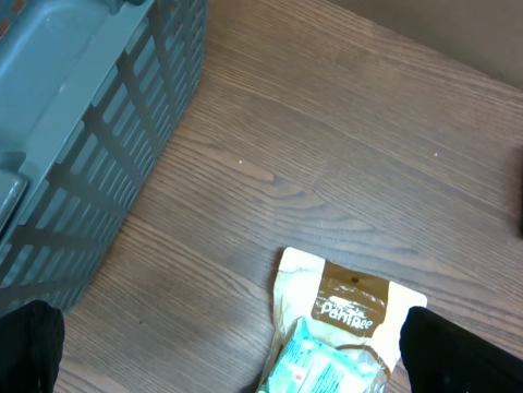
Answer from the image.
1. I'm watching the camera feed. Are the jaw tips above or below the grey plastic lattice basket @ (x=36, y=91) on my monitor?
below
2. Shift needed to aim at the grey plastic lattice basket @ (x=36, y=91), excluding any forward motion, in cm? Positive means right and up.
[-22.8, 0.1]
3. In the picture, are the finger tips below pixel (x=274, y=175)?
yes
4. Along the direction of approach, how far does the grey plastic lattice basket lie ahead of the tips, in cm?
36.1
